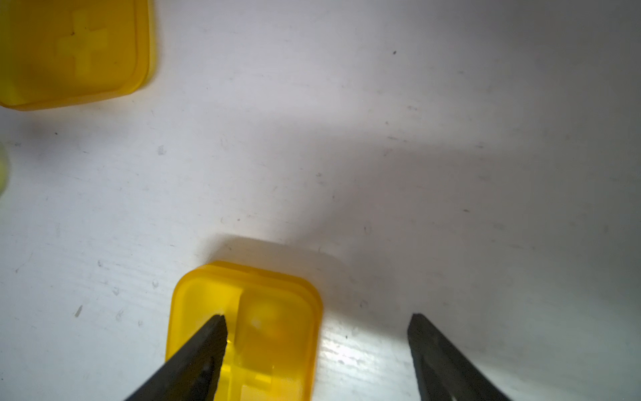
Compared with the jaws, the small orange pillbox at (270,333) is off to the left.
